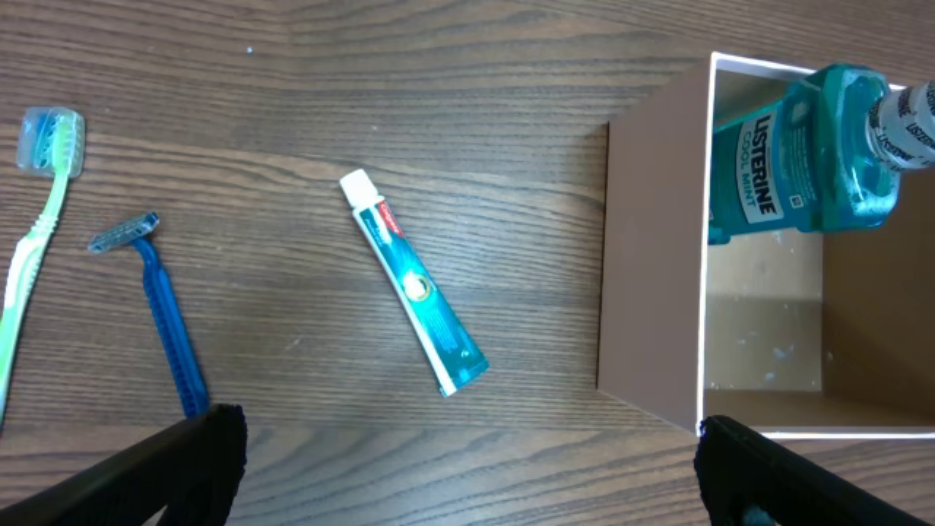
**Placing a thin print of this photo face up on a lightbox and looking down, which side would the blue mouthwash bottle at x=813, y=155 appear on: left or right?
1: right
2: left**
1: right

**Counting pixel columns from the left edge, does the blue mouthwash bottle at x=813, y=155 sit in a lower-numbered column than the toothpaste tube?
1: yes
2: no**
2: no

